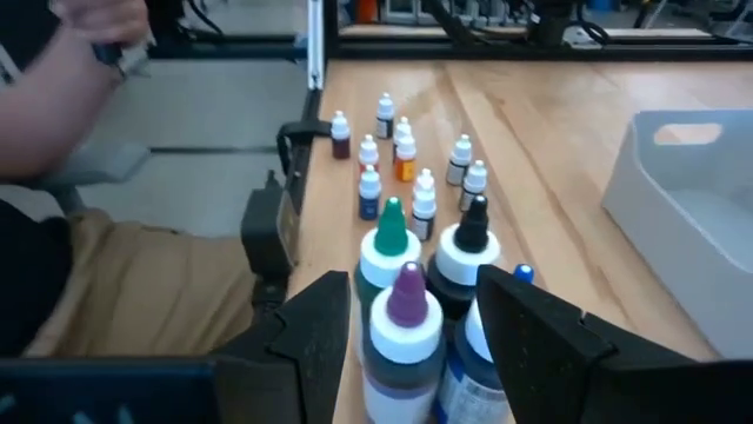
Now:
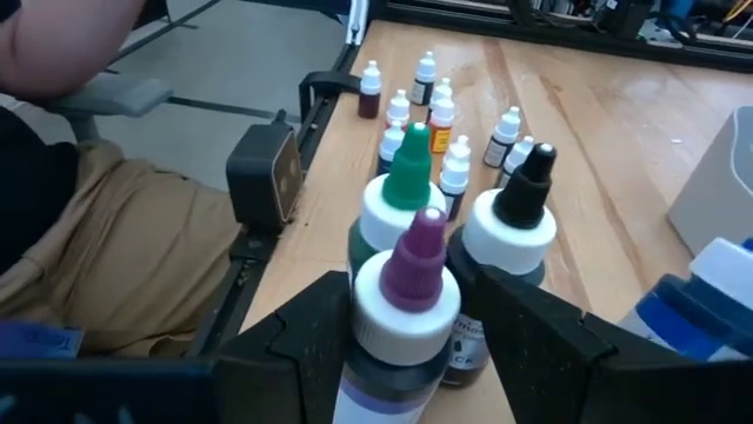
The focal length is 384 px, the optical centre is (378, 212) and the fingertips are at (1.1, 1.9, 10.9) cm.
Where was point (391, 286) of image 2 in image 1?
[393, 313]
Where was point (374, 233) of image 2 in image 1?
[374, 275]
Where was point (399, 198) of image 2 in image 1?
[387, 249]
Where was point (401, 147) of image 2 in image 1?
[383, 214]
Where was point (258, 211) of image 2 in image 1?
[270, 263]
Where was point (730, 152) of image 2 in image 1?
[635, 155]
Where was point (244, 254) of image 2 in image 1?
[263, 299]
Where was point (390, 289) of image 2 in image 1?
[392, 315]
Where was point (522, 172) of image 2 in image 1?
[469, 216]
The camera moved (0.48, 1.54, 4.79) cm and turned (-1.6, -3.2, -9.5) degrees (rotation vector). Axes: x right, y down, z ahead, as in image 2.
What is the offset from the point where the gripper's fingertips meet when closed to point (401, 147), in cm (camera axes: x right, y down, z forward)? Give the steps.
In image 1: (383, 214)
Lens distortion: small
With the camera's turn undone = (383, 214) rotated by (1.6, 3.2, 9.5) degrees = (405, 206)
Parallax in y = 206 - 147 = 59 px
Pixels from centre = 206 - 212 = -6 px
Depth = (focal length * move down - pixels from centre * move ahead) / parallax = (384 * 1.54 - (-6) * 4.79) / 59 = (591.36 - (-28.74)) / 59 = 620.1 / 59 = 10.5 cm
Right of the camera = (x - centre x) * depth / focal length = (401 - 378) * 10.5 / 384 = 0.6 cm
Down from the camera = (y - centre y) * depth / focal length = (147 - 212) * 10.5 / 384 = -1.8 cm
Offset = (right, down, depth) - fingertips = (0.6, -1.8, 10.5) - (1.1, 1.9, 10.9) = (-0.5, -3.7, -0.4) cm
Between the fingers? no
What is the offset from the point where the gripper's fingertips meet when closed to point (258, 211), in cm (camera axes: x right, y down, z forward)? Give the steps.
In image 1: (270, 263)
Lens distortion: small
With the camera's turn undone = (270, 263) rotated by (1.6, 3.2, 9.5) degrees = (287, 235)
Parallax in x = 287 - 258 = 29 px
Pixels from centre = 287 - 378 = -91 px
Depth = (focal length * move right - pixels from centre * move ahead) / parallax = (384 * 0.48 - (-91) * 4.79) / 29 = (184.32 - (-435.89)) / 29 = 620.21 / 29 = 21.4 cm
Right of the camera = (x - centre x) * depth / focal length = (258 - 378) * 21.4 / 384 = -6.7 cm
Down from the camera = (y - centre y) * depth / focal length = (211 - 212) * 21.4 / 384 = -0.1 cm
Offset = (right, down, depth) - fingertips = (-6.7, -0.1, 21.4) - (1.1, 1.9, 10.9) = (-7.8, -2.0, 10.5) cm
Between the fingers? no
